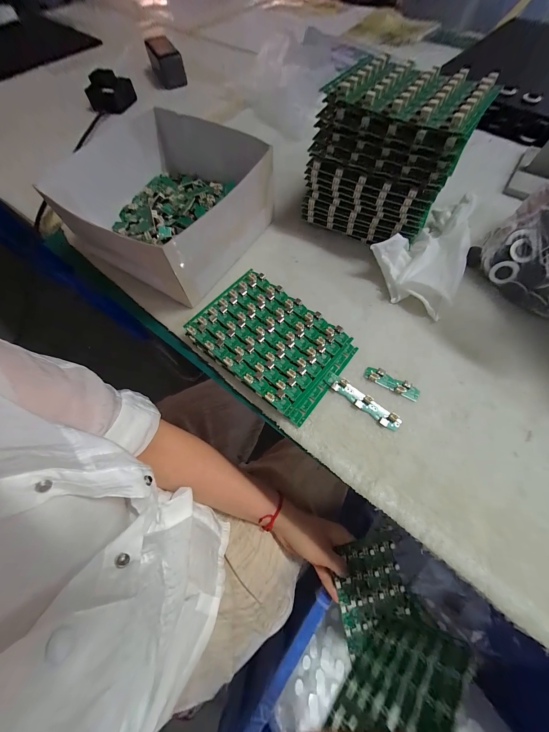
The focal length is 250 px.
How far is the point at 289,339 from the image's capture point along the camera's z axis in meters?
0.280

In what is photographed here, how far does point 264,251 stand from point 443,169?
0.216 metres

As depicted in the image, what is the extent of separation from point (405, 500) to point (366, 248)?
315 mm

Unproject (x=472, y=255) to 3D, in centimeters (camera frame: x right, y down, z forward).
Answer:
(26.0, -14.5, 32.8)

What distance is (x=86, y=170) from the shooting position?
0.617m

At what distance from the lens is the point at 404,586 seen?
1.212 ft

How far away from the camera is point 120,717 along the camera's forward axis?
0.523ft

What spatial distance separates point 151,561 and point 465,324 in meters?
0.443

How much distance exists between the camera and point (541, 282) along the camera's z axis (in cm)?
27.7

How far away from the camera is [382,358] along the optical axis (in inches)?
11.45

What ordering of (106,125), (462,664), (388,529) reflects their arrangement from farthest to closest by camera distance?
(106,125)
(388,529)
(462,664)

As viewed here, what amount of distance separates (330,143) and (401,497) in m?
0.389

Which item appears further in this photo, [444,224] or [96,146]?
[96,146]

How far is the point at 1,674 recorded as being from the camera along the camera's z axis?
127 mm

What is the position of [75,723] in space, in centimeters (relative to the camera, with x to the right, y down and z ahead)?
(-11.6, 20.8, 14.5)

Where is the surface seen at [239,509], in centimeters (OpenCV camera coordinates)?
(-5.1, 20.7, 36.0)

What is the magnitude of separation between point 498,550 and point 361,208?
15.24 inches

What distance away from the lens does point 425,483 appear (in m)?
0.239

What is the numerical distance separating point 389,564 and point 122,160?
0.946 metres

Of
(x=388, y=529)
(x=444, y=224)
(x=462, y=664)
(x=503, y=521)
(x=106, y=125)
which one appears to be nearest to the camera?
(x=503, y=521)

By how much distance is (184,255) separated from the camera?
256 mm

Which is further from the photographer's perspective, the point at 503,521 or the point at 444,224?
the point at 444,224

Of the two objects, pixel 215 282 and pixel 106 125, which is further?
pixel 106 125
